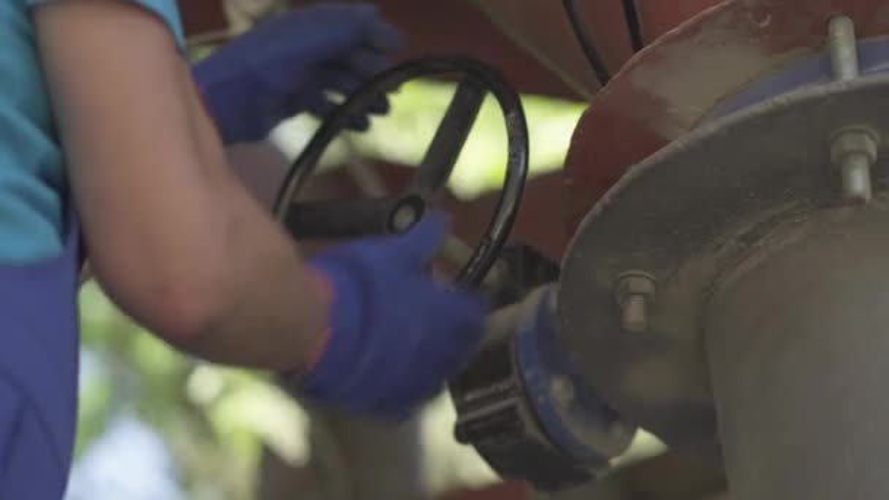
### Estimate the distance between the camera and the spot at pixel (x=600, y=325). (Unit: metres)
1.57

### Calculate the distance from the blue work glove located at (x=391, y=325) to the handwheel spoke located at (x=353, y=217). (Unit: metres)
0.30

### how far away is the spot at pixel (x=758, y=392) from the spot at pixel (x=816, y=19)
(Unit: metres)
0.23

### depth of the handwheel spoke located at (x=353, y=217)
(Unit: metres)
1.78

### How far back from the lens is the spot at pixel (x=816, y=19)? (Unit: metres)
1.43

### From this vantage point, how far off is the blue work glove located at (x=391, y=325)? (Unit: metres)
1.49

